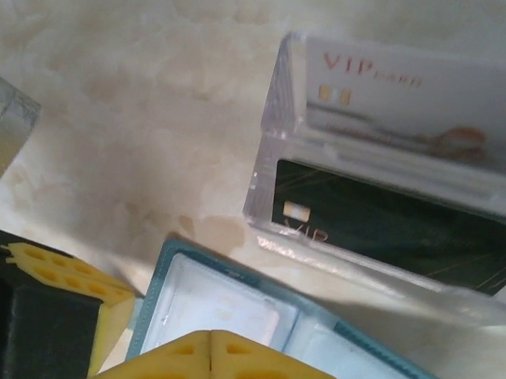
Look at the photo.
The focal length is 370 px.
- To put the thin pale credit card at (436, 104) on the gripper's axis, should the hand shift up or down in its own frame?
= up
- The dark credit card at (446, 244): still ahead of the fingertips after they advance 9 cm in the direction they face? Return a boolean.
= false
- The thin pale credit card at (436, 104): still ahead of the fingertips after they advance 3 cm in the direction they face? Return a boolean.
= true
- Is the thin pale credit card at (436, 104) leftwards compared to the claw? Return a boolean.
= false
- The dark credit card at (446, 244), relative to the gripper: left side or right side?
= right
